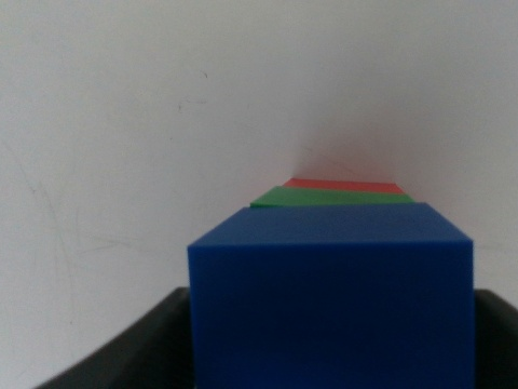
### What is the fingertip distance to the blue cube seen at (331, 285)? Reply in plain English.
Straight-line range from the fingertips to the blue cube seen at (331, 285): 34 mm.

